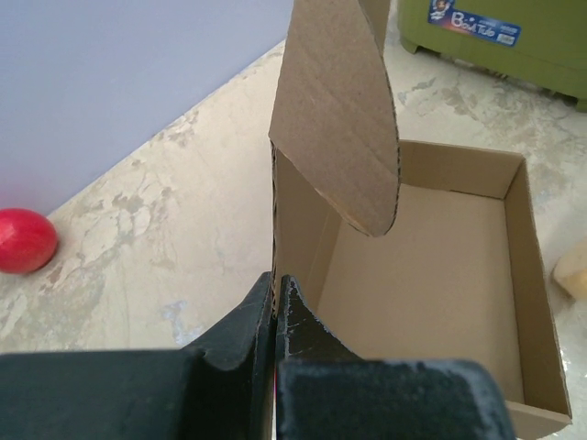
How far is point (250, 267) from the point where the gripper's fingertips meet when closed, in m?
0.269

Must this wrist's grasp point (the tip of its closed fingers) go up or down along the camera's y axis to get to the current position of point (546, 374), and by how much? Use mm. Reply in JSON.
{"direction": "down", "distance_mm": 89}

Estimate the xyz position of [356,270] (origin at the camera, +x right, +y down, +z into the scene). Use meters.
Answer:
(0.058, 0.049, 0.368)

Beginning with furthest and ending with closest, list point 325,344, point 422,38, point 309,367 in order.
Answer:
point 422,38, point 325,344, point 309,367

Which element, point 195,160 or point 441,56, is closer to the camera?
point 195,160

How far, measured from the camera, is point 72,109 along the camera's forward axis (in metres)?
0.439

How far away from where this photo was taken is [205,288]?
405 millimetres

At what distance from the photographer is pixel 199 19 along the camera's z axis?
0.494 metres

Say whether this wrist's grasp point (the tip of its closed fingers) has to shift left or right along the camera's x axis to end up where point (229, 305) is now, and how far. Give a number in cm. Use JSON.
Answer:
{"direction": "left", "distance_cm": 6.8}

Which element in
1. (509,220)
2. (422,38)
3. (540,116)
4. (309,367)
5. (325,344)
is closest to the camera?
(309,367)

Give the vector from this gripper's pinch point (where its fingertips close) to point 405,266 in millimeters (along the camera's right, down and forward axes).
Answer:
(118, 20, 220)

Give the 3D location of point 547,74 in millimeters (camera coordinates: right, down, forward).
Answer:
(314, -188, 447)

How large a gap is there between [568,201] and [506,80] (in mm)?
209

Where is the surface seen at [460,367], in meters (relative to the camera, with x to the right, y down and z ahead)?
(0.015, 0.013, 0.033)

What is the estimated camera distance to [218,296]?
1.306ft

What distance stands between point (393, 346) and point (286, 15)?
1.817 ft

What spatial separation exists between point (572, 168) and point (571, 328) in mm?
200

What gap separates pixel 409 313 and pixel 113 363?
0.339m

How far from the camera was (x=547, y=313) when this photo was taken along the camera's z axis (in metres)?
0.280

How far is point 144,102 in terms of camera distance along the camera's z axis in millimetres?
502

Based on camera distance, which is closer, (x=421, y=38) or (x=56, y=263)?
(x=56, y=263)

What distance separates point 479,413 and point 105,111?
0.542 m

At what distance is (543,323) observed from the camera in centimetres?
28.1

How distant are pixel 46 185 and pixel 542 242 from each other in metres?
0.608

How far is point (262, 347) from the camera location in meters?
0.081

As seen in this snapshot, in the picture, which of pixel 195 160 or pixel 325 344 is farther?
pixel 195 160

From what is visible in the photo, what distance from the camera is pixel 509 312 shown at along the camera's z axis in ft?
1.090
